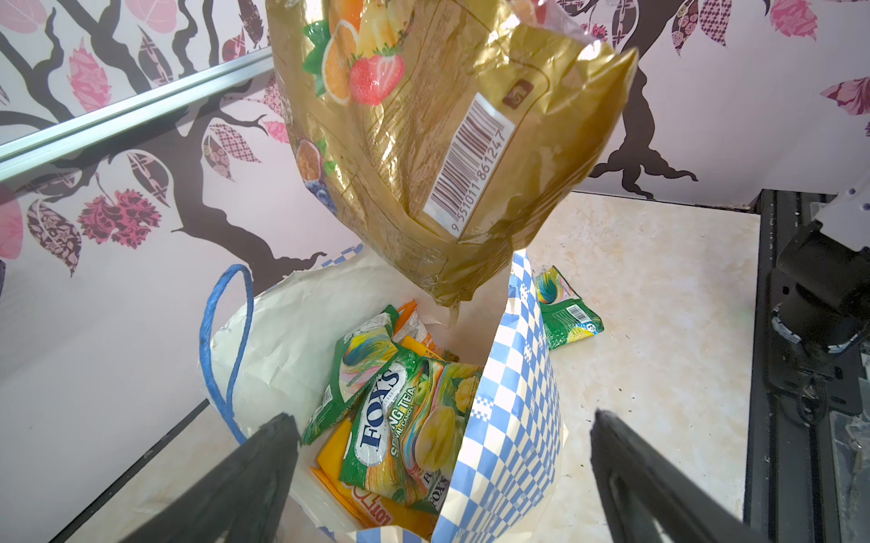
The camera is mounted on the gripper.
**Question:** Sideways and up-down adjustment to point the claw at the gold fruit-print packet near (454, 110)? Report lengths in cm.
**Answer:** right 0.7 and up 8.2

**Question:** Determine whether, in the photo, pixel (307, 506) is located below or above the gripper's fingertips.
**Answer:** below

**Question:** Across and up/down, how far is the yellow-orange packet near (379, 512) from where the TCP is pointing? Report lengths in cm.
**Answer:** left 5.5 and down 23.1

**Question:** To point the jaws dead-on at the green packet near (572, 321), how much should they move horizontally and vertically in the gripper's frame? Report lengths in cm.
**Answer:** right 20.2 and down 19.6

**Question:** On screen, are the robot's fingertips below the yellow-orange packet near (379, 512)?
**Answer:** no

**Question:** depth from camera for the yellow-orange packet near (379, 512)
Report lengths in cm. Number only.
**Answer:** 27.9

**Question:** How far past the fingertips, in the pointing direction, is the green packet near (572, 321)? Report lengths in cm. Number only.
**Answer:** 30.7

